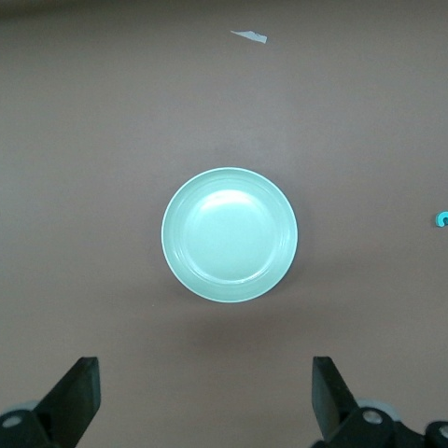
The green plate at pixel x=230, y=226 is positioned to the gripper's right.
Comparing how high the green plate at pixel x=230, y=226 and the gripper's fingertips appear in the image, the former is higher.
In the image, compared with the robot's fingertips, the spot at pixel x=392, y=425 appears lower.
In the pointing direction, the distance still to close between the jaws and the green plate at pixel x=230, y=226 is 382 millimetres.
